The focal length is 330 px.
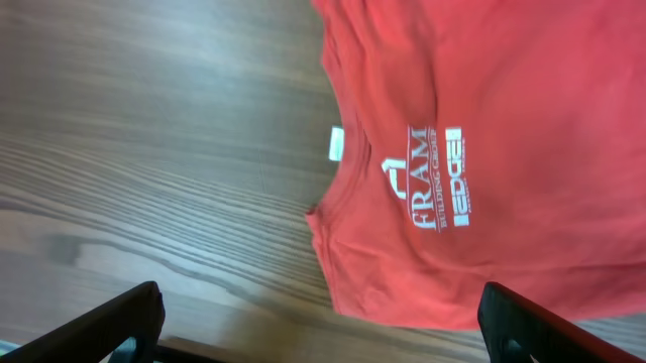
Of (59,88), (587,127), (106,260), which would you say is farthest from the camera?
(106,260)

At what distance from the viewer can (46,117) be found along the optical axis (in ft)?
1.207

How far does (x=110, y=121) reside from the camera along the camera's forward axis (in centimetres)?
36.1

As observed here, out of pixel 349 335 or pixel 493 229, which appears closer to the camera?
pixel 493 229

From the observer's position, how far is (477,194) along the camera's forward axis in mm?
335

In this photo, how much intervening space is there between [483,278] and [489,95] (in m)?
0.194

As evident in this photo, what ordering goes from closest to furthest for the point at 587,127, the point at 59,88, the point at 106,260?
the point at 587,127
the point at 59,88
the point at 106,260

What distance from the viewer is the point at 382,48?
1.029 ft

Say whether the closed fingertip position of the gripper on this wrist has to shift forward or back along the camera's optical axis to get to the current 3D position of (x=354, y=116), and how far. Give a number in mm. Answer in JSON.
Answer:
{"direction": "forward", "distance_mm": 236}

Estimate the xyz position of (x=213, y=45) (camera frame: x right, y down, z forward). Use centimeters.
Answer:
(-11.2, -13.9, 33.1)

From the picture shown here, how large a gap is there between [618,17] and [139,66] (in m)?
0.460

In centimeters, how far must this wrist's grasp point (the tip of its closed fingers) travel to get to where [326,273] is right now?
28.7

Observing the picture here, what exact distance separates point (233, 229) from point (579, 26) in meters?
0.396

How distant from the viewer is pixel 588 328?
35.7 cm

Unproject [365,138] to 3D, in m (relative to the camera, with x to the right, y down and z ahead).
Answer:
(0.043, -0.044, 0.335)

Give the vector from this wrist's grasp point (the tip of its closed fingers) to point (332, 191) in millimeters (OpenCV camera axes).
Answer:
(11, -24, 256)

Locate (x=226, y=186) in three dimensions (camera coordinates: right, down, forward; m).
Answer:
(-0.107, 0.004, 0.363)

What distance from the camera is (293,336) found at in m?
0.398

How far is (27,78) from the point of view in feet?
1.180

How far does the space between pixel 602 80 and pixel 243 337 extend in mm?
472

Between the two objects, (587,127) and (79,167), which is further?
(79,167)

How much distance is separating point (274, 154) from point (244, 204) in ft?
0.217

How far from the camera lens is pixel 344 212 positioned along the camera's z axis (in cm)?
35.5

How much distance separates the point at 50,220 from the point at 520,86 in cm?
54.8

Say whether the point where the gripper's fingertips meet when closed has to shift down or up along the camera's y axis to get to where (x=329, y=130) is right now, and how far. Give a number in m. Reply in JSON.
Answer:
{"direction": "up", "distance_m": 0.087}

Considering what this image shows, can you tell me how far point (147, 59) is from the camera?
0.341m
